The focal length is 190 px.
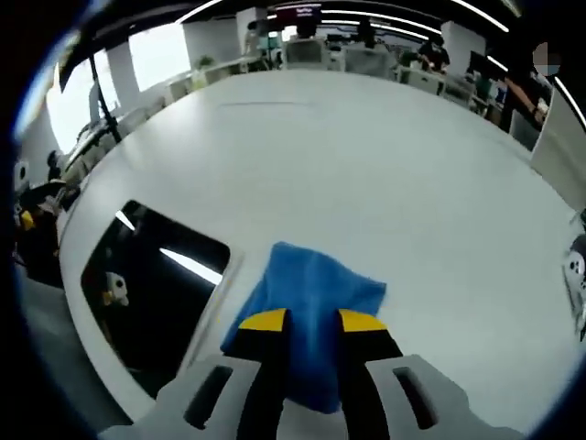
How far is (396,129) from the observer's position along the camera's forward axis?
29.2 centimetres

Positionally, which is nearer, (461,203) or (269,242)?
(269,242)

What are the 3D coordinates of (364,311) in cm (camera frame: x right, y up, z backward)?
(3.9, -5.4, -10.7)

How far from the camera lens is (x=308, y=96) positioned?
411 millimetres

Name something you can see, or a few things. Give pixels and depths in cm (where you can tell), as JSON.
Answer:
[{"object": "white table", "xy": [366, 165], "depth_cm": 21.9}, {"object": "blue cloth", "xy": [316, 302], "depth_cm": 10.3}, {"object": "mirror", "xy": [146, 284]}]

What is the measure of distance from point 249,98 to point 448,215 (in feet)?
1.73

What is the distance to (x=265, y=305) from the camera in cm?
11.3

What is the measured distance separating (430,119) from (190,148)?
538mm

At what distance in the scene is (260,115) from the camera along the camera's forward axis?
0.34m

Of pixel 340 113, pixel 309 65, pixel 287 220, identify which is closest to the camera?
pixel 287 220

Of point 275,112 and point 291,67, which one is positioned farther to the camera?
point 291,67

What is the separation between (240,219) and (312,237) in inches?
2.71

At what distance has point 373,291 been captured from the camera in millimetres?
110

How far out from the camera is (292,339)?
0.10m

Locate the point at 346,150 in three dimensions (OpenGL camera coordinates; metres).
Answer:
(0.059, 0.097, -0.240)

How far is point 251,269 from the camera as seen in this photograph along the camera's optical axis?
0.14 m

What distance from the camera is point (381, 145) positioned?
0.825 feet

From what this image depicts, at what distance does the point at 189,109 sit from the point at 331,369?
705mm
